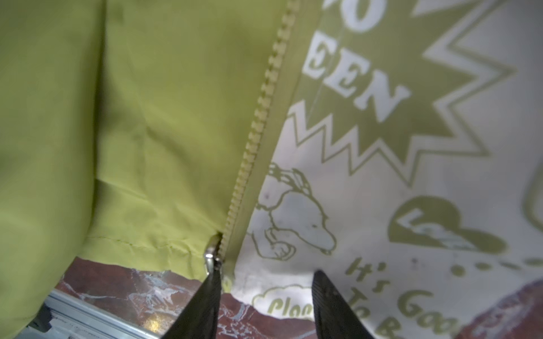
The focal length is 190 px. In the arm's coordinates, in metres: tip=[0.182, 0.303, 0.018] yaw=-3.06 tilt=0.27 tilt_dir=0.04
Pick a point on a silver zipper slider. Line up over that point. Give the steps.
Silver zipper slider: at (211, 255)
Going straight down, the gripper lands at: (264, 274)
Gap right in the picture ~ -0.027 m
Gap up in the picture ~ 0.008 m
Picture right, in the arm's axes = (cos(yaw), sin(yaw)) = (cos(-3.06), sin(-3.06)) = (-0.997, -0.082)
Picture up, in the arm's axes = (-sin(yaw), cos(yaw)) = (0.082, -0.997)
Move = gap right * picture right + gap up * picture up = -0.027 * (-0.997, -0.082) + 0.008 * (0.082, -0.997) = (0.028, -0.006) m
Target = tip + move = (0.182, 0.303) + (0.028, -0.006) = (0.210, 0.297) m
Length of the move = sqrt(0.028**2 + (-0.006)**2) = 0.029 m
Lined up before moving (within 0.02 m)? 0.029 >= 0.02, so no
